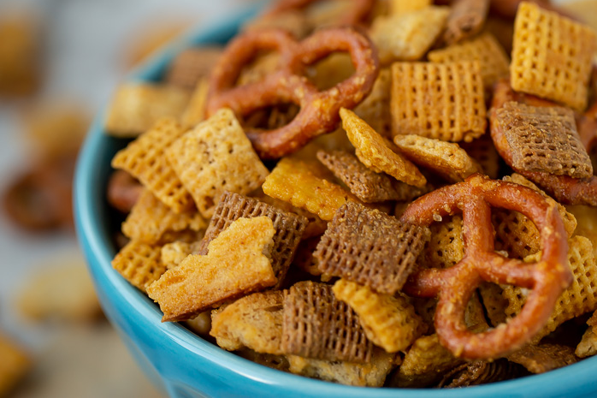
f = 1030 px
### Tell me if the pretzel at (490,264) is wider than 100 mm. (Y/N)
N

